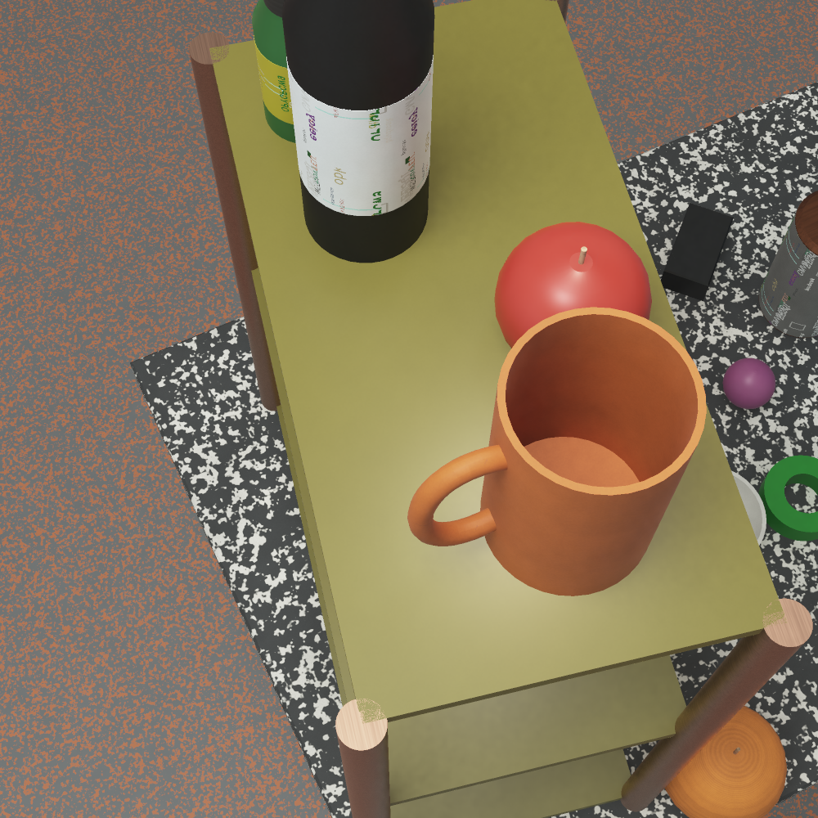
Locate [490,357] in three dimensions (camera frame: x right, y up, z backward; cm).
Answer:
(3.7, 2.3, -62.7)

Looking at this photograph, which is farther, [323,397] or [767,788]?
[767,788]

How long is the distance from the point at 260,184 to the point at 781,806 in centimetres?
138.2

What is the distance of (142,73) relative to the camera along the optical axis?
2277 millimetres

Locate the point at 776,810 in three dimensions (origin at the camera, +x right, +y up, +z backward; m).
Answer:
(0.475, -0.519, -1.767)

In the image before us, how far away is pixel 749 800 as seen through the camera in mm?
879

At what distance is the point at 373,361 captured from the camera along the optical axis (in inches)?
24.64

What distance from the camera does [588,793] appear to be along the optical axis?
938mm

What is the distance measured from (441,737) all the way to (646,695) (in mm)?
117

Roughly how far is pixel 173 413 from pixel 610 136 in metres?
1.344

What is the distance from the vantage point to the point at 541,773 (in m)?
0.944

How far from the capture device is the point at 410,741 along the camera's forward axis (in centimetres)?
75.2

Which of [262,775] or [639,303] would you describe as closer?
[639,303]

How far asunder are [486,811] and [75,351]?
1298mm

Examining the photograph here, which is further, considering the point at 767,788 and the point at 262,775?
the point at 262,775

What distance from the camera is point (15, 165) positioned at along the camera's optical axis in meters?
2.195

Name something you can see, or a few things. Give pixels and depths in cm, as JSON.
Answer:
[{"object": "ball", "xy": [748, 383], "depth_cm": 104.2}]

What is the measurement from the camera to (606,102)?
2.257m
